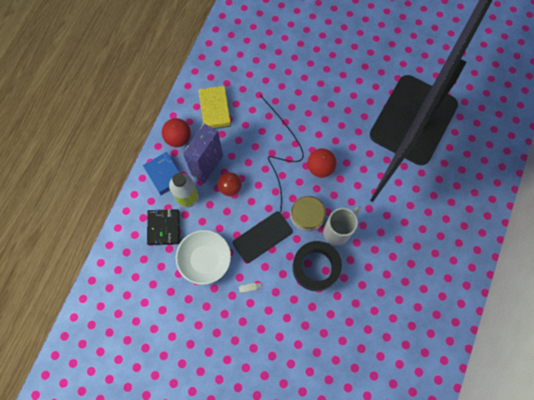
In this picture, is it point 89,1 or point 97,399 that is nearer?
point 97,399

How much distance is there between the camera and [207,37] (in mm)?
1484

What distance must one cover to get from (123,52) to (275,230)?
50.93 inches

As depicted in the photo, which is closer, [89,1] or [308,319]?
[308,319]

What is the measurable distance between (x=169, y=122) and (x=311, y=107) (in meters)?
0.374

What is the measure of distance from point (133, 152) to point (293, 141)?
92.8cm

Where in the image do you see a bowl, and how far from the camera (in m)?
[203, 257], 1.312 m

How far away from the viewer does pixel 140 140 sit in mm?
2128

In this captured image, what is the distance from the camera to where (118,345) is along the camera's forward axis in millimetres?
1258

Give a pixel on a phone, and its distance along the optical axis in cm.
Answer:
[262,237], 132.2 cm

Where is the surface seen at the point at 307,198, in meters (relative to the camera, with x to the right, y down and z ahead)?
(0.099, -0.003, 1.322)

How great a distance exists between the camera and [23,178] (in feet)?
6.829

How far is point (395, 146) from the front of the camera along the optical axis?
1388mm

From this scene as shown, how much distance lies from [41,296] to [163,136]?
972 mm

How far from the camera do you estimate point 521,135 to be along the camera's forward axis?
1.408 m

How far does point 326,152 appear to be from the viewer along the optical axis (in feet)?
4.349

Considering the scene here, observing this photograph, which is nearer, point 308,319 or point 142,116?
point 308,319

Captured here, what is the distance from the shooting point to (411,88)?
143.3 cm

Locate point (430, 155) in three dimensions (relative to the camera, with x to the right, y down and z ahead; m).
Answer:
(0.421, -0.115, 1.381)
